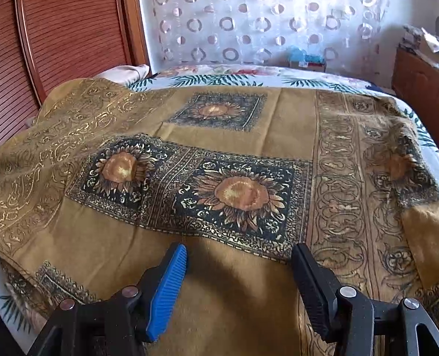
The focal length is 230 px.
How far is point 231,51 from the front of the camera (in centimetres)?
187.1

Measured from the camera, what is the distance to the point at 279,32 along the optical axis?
1.63 m

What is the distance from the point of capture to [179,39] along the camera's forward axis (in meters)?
1.90

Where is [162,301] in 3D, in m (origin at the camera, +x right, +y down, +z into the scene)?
(-0.023, 0.048, 0.078)

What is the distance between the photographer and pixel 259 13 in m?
1.57

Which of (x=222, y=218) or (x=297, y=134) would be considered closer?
(x=222, y=218)

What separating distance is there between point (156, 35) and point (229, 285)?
7.968 ft

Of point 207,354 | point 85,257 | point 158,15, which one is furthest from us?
point 158,15

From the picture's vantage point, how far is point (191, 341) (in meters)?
0.09

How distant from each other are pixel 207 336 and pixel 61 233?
0.466ft

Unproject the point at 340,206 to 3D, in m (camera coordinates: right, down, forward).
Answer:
(0.082, 0.019, 0.138)

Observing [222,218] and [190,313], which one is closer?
[190,313]

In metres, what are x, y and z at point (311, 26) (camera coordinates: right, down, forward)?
(0.735, -1.304, 1.508)

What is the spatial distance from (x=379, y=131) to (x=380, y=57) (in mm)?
2008

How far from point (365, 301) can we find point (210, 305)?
0.243 feet

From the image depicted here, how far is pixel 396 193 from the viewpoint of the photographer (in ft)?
0.43

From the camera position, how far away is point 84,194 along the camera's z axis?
178mm

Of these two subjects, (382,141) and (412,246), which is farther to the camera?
(382,141)

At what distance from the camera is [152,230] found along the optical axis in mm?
145

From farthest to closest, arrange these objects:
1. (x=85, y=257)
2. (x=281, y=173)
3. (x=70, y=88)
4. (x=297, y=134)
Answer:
1. (x=70, y=88)
2. (x=297, y=134)
3. (x=281, y=173)
4. (x=85, y=257)

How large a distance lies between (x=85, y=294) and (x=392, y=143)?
0.891 feet

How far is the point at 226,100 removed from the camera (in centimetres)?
28.5

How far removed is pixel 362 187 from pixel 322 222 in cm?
4.8
